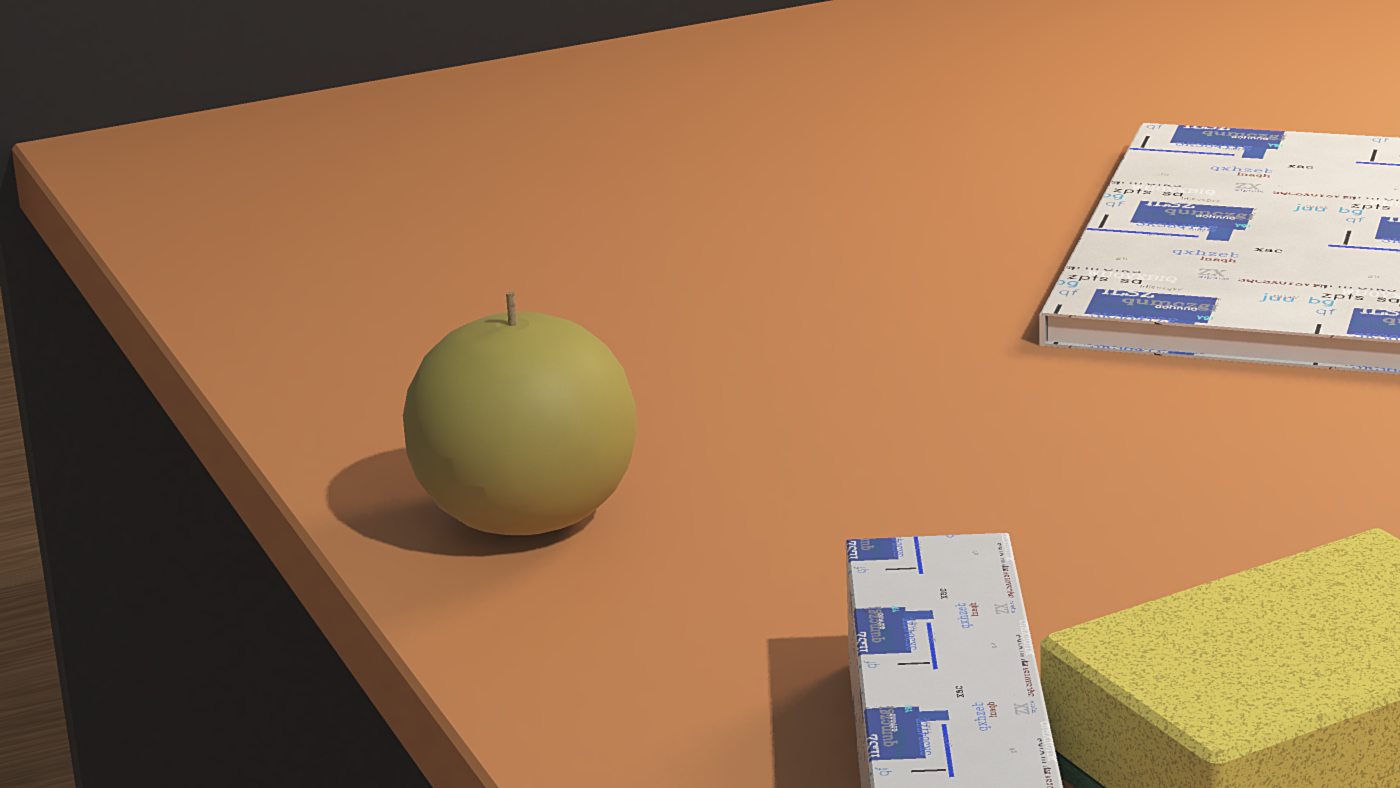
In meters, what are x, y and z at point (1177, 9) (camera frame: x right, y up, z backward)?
(0.217, 0.175, -1.374)

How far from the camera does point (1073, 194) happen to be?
45.84 inches

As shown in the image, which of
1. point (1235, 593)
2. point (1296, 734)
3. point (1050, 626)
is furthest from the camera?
point (1050, 626)

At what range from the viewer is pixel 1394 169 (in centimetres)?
113.9

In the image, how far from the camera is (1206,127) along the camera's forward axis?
119.1 centimetres

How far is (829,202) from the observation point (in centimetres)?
116.8

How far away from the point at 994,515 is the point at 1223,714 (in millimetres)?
194

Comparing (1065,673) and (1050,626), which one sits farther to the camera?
(1050,626)

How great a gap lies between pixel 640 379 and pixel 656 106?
28.5 centimetres

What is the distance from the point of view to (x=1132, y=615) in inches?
30.63

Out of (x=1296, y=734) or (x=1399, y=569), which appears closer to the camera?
(x=1296, y=734)

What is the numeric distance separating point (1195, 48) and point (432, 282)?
394 mm

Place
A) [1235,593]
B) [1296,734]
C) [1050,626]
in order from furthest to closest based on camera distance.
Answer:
[1050,626]
[1235,593]
[1296,734]

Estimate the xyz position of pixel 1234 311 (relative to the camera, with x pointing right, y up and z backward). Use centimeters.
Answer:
(18.0, 2.8, -102.1)

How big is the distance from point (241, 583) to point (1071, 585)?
0.611 m

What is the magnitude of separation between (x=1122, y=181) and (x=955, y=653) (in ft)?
1.367

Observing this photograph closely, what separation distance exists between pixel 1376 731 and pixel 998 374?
0.297m

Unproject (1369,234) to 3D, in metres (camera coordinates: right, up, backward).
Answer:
(0.239, 0.057, -1.080)

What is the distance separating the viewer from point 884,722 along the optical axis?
731 millimetres

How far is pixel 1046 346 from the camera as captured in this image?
103.2 centimetres

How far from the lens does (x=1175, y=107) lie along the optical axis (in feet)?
4.106

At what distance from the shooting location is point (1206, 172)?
1145 mm
